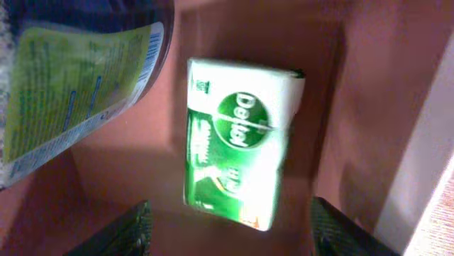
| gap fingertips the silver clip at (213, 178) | not in frame |
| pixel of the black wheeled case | can't see any black wheeled case |
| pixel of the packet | (237, 143) |
